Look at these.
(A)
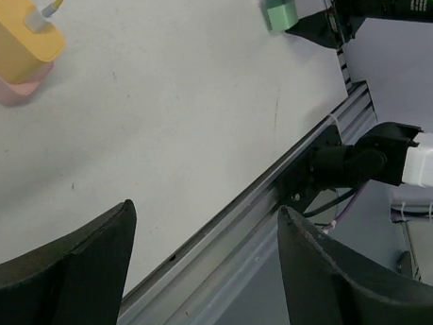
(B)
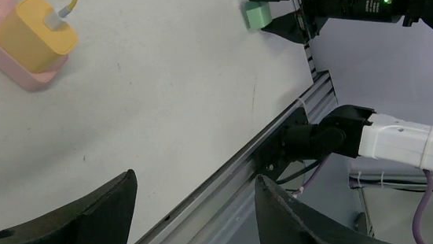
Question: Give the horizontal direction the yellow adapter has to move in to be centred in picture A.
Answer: right

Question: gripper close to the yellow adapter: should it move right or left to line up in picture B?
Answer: left

